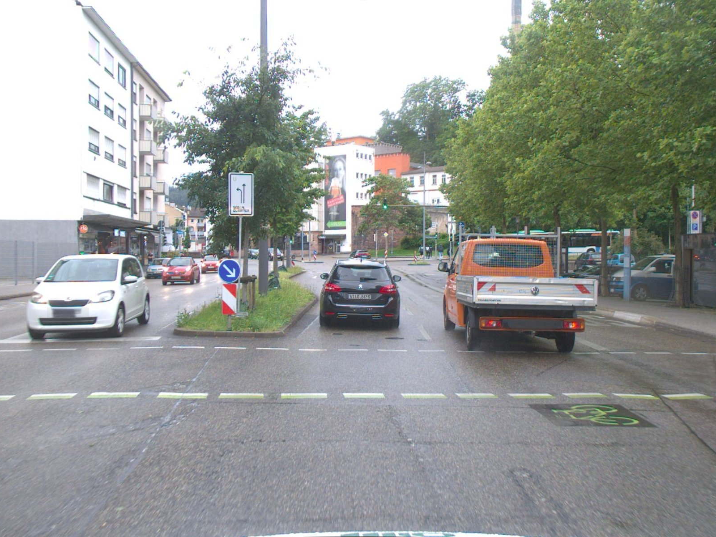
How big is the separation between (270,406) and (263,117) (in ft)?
30.8

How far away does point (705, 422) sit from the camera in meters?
7.32

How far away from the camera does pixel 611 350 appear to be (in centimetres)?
1277

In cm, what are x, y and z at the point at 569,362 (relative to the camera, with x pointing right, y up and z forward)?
(334, -141, 1138)

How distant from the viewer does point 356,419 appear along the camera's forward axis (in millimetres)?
7072

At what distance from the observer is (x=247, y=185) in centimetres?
1460

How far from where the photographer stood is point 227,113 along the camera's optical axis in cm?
1568

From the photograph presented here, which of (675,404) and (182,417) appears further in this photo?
(675,404)

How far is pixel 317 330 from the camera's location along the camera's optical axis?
1538cm

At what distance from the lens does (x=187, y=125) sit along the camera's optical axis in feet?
50.5

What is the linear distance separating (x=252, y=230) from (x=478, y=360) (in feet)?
23.5

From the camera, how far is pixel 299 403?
800cm

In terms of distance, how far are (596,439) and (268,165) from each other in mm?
10159

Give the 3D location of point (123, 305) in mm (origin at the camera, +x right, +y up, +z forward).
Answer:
(-4449, -667, 13726)

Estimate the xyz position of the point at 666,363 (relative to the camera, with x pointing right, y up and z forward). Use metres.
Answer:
(4.90, -1.43, 11.48)

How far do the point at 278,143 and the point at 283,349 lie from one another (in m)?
5.50

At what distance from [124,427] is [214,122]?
33.6ft

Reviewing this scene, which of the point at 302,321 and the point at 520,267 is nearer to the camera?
the point at 520,267

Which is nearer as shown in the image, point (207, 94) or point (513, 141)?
point (207, 94)

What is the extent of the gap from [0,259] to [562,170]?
25.9 meters

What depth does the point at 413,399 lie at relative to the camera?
8.10 m

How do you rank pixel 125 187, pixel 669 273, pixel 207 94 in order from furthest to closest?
pixel 125 187 > pixel 669 273 > pixel 207 94

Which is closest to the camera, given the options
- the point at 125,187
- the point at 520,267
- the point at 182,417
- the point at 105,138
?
the point at 182,417
